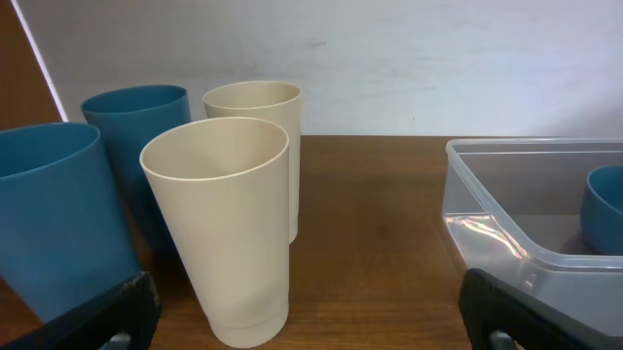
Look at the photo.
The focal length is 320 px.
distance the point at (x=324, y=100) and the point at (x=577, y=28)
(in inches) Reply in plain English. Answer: Close to 17.2 inches.
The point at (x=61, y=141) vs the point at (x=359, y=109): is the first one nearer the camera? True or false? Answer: true
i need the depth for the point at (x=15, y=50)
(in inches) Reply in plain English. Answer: Estimated at 21.8 inches.
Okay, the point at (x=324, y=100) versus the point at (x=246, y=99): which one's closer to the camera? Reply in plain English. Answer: It's the point at (x=246, y=99).
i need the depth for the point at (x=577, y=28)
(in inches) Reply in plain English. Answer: It's about 20.4 inches away.
